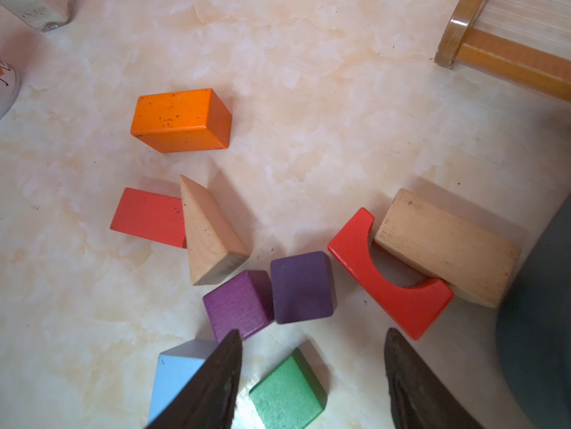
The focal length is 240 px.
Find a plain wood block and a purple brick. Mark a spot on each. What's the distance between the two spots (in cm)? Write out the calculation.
Plain wood block: at (445, 246), depth ≈ 11.6 cm
Purple brick: at (238, 304), depth ≈ 12.6 cm
Gap across the image ≈ 10.7 cm
Depth gap = 12.6 - 11.6 = 1.0 cm
Distance = sqrt(gap across the image^2 + depth gap^2) = sqrt(10.7^2 + 1.0^2) = 10.7 cm
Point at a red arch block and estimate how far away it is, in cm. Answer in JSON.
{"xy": [414, 306], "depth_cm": 11.3}
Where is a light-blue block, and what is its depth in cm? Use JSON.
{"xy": [181, 361], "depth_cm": 12.3}
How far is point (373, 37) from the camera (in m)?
0.188
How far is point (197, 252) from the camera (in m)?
0.136
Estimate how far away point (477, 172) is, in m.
0.150
